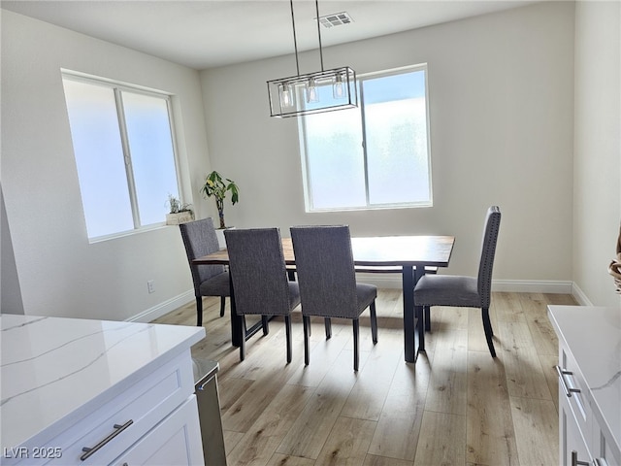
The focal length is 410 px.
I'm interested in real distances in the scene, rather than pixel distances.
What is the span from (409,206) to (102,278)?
304 cm

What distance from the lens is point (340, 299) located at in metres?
2.67

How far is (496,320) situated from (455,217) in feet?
3.79

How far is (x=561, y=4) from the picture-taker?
351cm

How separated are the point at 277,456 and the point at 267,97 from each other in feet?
12.3

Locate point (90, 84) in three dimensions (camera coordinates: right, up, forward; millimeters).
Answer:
(-1965, 1323, 3639)

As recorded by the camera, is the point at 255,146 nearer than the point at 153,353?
No

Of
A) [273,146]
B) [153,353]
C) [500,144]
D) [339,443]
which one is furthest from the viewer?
[273,146]

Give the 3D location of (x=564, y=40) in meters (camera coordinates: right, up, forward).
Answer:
(2.22, 1.68, 3.55)

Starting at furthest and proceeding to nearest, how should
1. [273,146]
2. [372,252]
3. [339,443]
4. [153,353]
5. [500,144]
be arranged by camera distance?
[273,146]
[500,144]
[372,252]
[339,443]
[153,353]

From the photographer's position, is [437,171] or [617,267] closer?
[617,267]

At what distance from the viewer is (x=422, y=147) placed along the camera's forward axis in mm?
4191

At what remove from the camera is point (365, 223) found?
14.6ft

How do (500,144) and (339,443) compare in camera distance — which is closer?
(339,443)

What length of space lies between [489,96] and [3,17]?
13.0 ft

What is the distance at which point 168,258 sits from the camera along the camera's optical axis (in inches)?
169

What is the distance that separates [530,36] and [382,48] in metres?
1.33

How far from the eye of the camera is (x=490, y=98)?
3.83 m

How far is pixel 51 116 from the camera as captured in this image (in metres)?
3.16

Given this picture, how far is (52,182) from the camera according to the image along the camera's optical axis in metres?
3.14

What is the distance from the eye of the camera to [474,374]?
8.27 ft

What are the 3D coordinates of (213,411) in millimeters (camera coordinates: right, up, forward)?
(-351, -647, 1478)

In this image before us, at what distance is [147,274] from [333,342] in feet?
6.63
